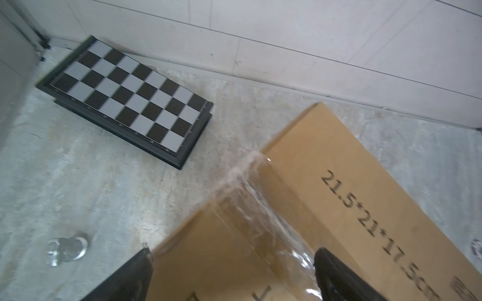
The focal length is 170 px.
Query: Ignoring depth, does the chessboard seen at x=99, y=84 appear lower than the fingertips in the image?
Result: no
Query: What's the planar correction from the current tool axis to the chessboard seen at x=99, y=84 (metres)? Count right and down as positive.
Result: -0.219, -0.069
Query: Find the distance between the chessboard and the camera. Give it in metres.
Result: 0.281
